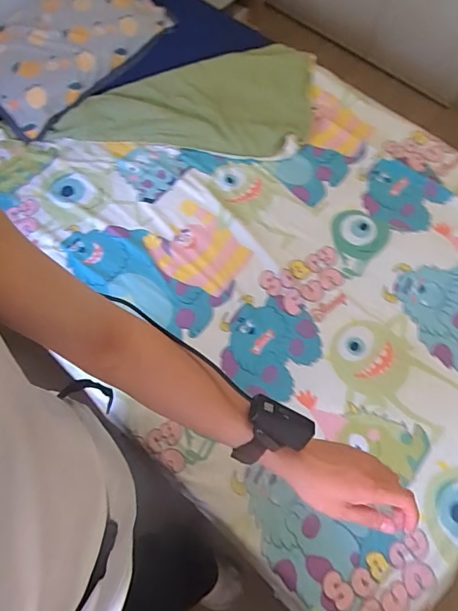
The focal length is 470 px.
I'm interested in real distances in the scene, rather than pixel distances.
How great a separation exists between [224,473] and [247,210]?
0.691 meters

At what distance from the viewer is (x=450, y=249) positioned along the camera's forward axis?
127.6 cm

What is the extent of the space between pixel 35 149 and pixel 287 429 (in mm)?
1232

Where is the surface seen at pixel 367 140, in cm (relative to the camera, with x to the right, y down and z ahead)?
(41.8, -49.9, 141.2)

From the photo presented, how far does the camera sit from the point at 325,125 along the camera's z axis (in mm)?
1452

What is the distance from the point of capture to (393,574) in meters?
0.992

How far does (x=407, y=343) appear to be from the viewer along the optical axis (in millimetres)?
1177

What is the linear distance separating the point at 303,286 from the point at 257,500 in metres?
0.518

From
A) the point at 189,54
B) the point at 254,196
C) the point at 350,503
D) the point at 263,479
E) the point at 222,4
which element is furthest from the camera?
the point at 222,4

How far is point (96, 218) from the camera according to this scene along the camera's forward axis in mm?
1293

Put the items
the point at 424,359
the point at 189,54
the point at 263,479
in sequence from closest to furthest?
the point at 263,479, the point at 424,359, the point at 189,54

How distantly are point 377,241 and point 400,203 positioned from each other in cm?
15.9

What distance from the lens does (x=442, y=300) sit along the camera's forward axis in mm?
1221

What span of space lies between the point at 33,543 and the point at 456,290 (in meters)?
1.141

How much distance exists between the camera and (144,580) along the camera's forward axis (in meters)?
1.128

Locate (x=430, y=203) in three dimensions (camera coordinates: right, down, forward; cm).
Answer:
(56.1, -28.6, 132.1)

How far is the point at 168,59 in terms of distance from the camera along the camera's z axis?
5.227ft

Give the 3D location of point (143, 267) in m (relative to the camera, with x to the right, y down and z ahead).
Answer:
(-0.226, -0.101, 1.241)

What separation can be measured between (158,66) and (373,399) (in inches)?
50.94

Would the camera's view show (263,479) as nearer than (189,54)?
Yes

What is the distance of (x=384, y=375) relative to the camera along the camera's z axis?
1.146 meters

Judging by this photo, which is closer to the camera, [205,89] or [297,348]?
[297,348]

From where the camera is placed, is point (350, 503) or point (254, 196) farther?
point (254, 196)
